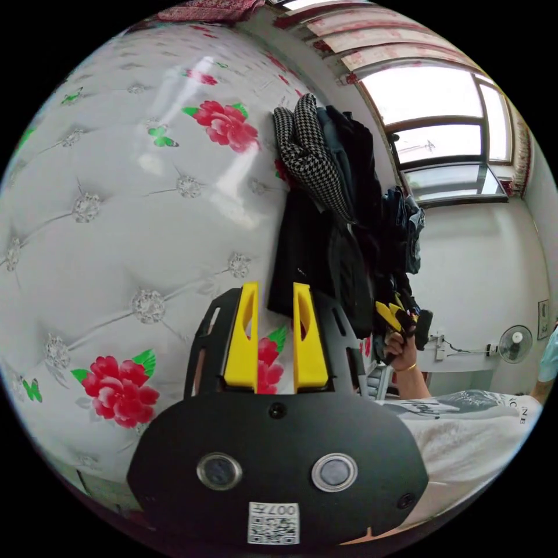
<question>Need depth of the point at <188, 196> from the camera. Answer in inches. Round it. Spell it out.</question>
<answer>Six inches.</answer>
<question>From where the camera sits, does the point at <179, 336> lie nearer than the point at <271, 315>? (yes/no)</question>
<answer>Yes.</answer>
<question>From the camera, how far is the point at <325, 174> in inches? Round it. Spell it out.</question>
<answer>Eleven inches.</answer>
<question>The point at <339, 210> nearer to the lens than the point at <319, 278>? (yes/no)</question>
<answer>No.</answer>
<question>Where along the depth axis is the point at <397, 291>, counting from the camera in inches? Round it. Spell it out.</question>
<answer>Thirty-five inches.</answer>
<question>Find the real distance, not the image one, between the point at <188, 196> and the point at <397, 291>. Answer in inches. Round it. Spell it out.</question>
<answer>Forty-five inches.</answer>
